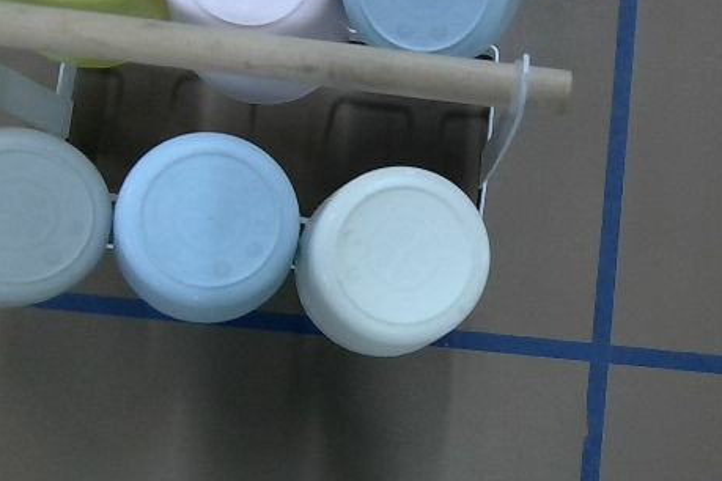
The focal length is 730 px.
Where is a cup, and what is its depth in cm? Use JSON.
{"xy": [395, 255], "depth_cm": 23.1}
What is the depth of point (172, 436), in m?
0.380
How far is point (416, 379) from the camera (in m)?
0.384
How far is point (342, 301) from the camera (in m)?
0.227
